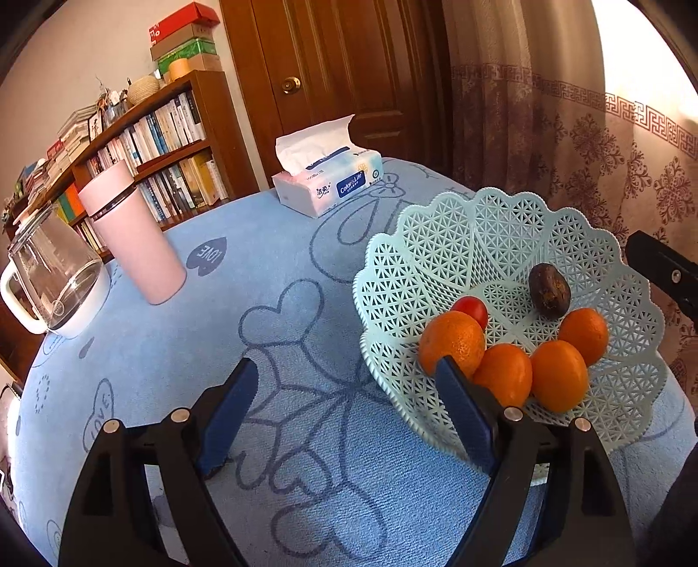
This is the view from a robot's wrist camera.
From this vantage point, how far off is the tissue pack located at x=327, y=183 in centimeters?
Roughly 30.2 cm

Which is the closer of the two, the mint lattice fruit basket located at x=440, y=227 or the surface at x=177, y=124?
The mint lattice fruit basket located at x=440, y=227

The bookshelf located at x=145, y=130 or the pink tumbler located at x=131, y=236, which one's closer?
The pink tumbler

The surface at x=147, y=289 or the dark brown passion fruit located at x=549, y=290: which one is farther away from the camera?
The surface at x=147, y=289

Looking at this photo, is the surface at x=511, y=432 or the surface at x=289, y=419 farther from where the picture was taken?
The surface at x=289, y=419

